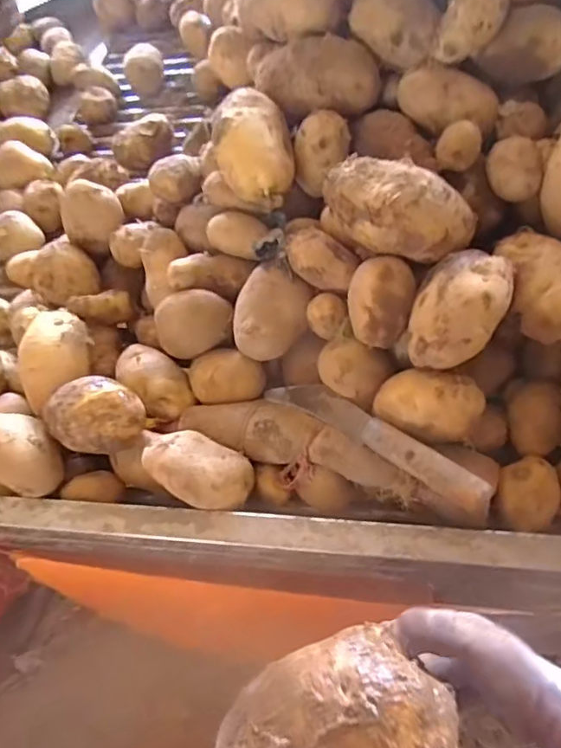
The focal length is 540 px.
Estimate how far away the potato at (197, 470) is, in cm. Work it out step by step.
Edge pixels: (144, 447), (247, 499)
True size ≈ 9.5 cm
Apparent size = √((247 − 144)² + (499 − 447)²) = 115 px
Distance from the camera = focal length × true size / apparent size = 540 × 9.5 / 115 = 44.6 cm
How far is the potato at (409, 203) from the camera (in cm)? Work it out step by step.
Edge pixels: (323, 194), (476, 224)
True size ≈ 12.0 cm
Apparent size = √((476 − 323)² + (224 − 194)²) = 156 px
Distance from the camera = focal length × true size / apparent size = 540 × 12.0 / 156 = 41.5 cm
